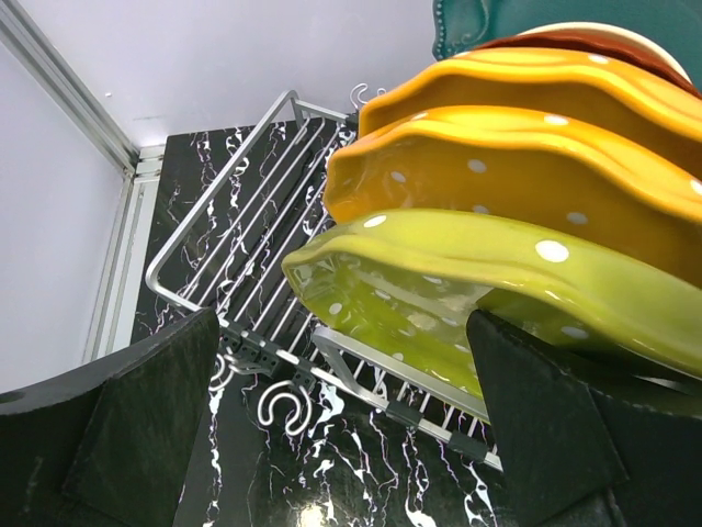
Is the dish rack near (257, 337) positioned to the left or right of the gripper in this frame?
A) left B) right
A
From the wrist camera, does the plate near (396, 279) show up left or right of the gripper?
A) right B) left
A
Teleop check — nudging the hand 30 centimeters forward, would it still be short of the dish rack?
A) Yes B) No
B
